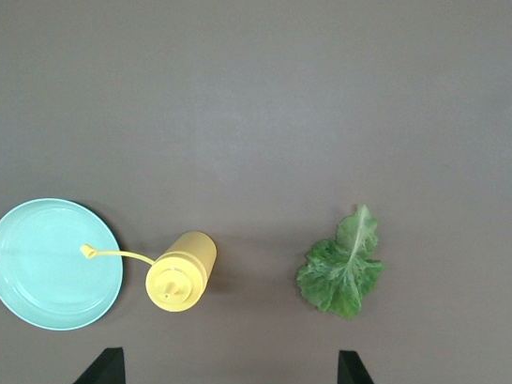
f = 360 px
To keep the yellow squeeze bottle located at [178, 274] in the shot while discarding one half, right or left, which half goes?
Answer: right
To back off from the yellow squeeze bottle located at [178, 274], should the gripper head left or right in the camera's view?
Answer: right
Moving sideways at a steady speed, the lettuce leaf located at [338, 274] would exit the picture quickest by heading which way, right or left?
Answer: right
